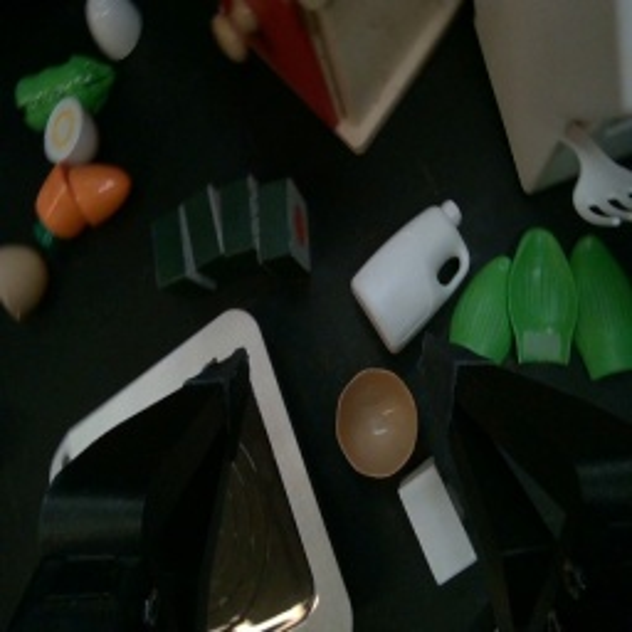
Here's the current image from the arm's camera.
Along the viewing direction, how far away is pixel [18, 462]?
~30.9 cm
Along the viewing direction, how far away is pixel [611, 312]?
~20.1 cm
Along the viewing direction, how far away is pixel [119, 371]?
~29.1 cm
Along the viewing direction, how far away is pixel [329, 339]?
~24.8 cm
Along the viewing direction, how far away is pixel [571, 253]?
~21.5 cm
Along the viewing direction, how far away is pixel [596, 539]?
~7.0 cm
